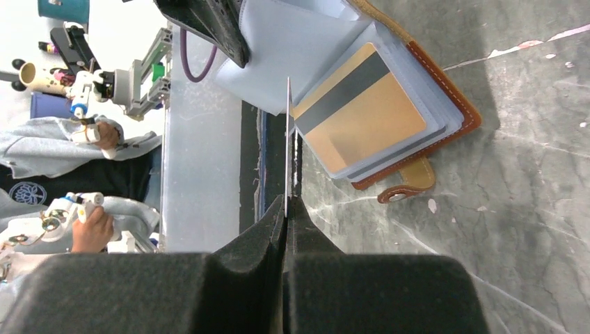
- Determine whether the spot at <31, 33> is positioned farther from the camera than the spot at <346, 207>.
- Yes.
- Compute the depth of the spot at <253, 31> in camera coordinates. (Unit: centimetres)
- Approx. 15.1 centimeters.
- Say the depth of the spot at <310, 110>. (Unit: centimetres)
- Approx. 19.0 centimeters.
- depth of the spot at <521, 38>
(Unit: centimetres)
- Approx. 15.3 centimeters.
